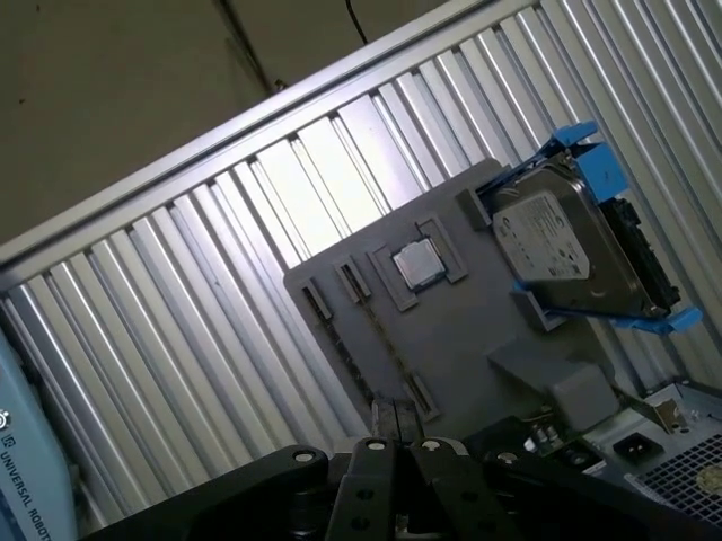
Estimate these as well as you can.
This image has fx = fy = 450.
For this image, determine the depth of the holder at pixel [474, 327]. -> 368mm
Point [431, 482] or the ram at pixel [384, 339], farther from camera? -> the ram at pixel [384, 339]
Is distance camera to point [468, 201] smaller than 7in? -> no
